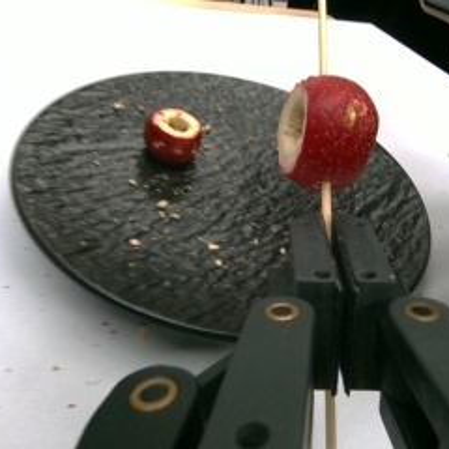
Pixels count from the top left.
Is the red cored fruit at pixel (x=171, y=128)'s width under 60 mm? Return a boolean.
True
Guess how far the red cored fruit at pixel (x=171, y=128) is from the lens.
About 221 mm.
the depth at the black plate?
About 186 mm.
